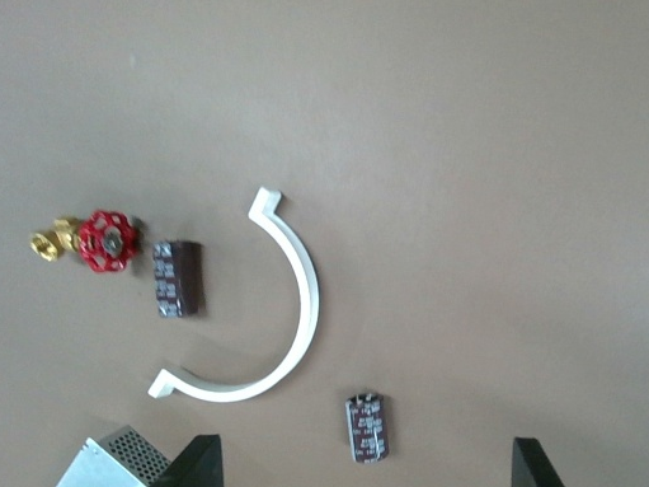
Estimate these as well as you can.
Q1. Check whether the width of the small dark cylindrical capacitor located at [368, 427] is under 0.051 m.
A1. Yes

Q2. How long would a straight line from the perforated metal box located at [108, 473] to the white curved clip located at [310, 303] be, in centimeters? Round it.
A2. Roughly 22 cm

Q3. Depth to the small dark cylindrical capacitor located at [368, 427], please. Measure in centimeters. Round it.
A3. Roughly 38 cm

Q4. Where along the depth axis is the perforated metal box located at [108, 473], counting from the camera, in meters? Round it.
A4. Roughly 0.40 m

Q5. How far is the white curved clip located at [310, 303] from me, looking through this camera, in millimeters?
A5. Roughly 387 mm

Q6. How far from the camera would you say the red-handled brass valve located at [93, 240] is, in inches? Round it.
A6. Roughly 15 in

